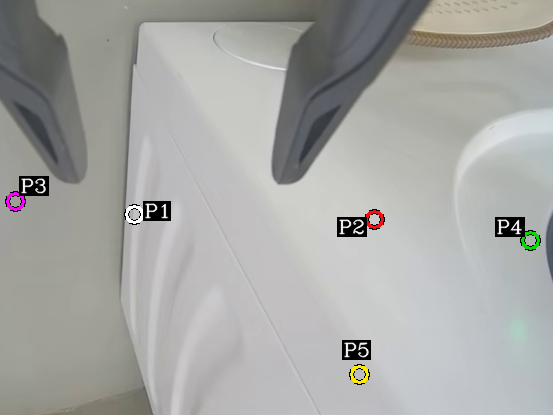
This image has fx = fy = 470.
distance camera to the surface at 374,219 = 251 millimetres
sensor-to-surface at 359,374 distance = 187 millimetres
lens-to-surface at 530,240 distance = 304 millimetres
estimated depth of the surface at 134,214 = 485 millimetres
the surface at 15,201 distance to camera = 461 millimetres
